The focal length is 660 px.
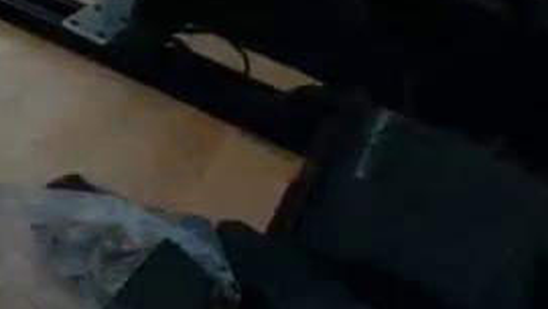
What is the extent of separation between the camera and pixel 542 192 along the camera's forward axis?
148 millimetres

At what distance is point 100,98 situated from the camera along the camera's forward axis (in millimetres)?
580

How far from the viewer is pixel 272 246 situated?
3.72 inches

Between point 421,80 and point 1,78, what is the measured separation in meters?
0.436

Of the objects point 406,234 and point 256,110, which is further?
point 256,110

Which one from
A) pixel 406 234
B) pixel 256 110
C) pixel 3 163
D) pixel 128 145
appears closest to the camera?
pixel 406 234

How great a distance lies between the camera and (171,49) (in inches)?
26.19

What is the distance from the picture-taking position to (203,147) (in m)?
0.585

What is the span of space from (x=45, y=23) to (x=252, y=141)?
0.766 feet

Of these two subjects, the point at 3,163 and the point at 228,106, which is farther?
the point at 228,106

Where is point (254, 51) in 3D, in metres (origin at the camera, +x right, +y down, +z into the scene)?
(-0.024, -0.117, 0.756)

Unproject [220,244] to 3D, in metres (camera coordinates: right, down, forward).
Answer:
(-0.008, 0.013, 0.094)

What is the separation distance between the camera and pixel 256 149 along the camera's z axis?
0.619 meters

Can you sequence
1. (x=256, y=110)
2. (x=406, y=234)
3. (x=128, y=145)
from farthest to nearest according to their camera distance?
(x=256, y=110) > (x=128, y=145) > (x=406, y=234)

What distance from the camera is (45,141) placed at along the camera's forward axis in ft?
1.636

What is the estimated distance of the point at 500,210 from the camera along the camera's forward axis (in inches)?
5.74

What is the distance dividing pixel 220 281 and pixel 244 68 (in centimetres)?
63.5

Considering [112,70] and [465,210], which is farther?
[112,70]

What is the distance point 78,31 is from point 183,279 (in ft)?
1.912

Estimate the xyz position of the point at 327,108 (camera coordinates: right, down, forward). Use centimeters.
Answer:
(4.9, -4.5, 66.6)

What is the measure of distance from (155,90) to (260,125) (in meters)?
0.107

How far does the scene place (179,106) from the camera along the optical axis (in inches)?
24.54

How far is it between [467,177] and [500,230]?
12 mm
